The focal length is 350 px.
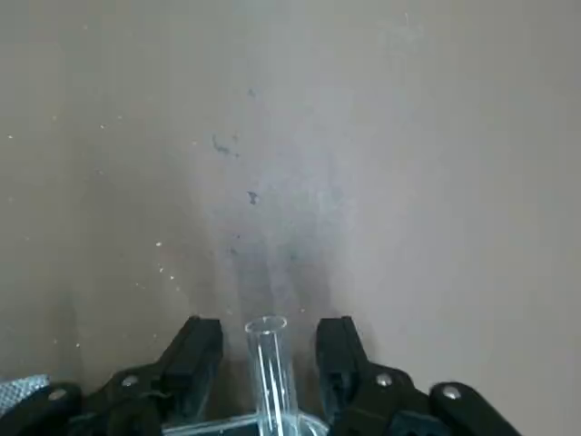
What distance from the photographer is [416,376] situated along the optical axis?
0.18 metres

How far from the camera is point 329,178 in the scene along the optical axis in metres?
0.20

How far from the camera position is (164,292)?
7.51 inches

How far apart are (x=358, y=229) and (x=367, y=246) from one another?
0.035 feet

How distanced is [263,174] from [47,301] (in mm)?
137

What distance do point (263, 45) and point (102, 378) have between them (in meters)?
0.21

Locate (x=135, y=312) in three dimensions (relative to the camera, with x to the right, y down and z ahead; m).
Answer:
(-0.085, 0.049, 0.189)

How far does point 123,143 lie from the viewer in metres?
0.20

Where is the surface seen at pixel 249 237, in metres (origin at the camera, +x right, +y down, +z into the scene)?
(-0.024, 0.009, 0.195)

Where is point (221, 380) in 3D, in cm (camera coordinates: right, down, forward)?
(-3.8, 8.4, 18.5)

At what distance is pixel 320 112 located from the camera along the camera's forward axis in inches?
8.04

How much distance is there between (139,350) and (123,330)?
1.4cm

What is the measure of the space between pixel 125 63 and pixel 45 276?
0.13 metres

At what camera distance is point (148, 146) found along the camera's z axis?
20.1cm

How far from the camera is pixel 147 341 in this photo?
0.19m

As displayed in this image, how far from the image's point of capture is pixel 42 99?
0.20 metres

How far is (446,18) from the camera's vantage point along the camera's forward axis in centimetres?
21.2

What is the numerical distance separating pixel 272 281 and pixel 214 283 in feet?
0.10
